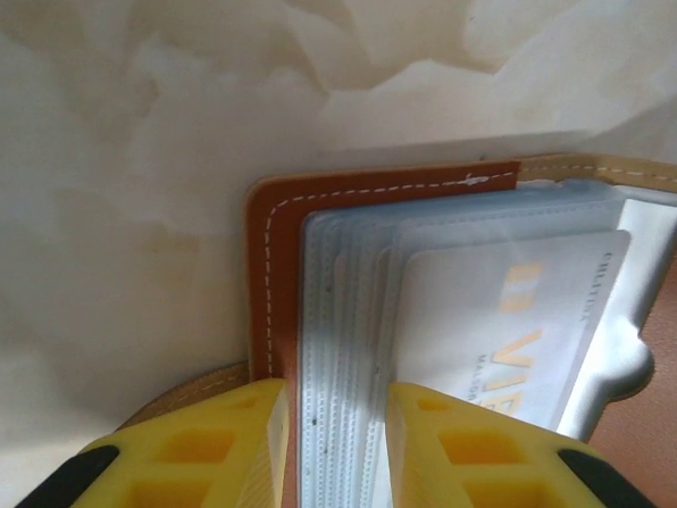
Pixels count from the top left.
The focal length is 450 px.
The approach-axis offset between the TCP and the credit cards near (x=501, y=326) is 8mm.
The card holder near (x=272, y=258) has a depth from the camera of 81mm.
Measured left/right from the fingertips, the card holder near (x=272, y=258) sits 12mm to the left.
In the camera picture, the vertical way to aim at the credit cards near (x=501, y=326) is up.
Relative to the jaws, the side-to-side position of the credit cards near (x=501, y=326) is 35mm to the right.
